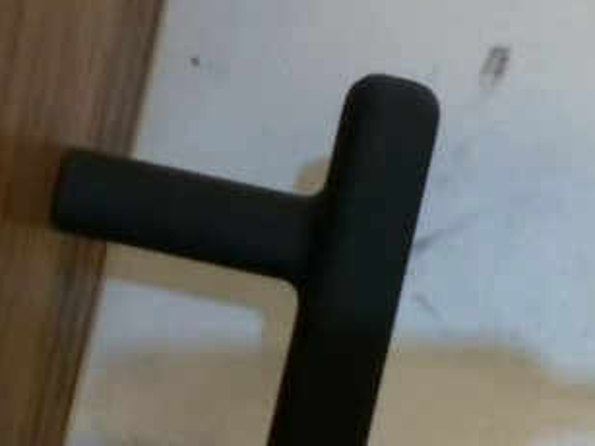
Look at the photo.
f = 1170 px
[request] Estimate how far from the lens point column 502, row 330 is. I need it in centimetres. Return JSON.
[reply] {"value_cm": 24.4}
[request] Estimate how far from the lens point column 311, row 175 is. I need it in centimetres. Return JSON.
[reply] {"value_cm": 24.9}
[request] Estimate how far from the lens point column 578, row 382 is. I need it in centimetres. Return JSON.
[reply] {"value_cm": 24.2}
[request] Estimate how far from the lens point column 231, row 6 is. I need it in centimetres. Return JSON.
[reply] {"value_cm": 25.3}
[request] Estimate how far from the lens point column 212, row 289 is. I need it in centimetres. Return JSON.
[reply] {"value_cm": 24.8}
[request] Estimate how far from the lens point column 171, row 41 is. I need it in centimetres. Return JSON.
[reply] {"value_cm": 25.4}
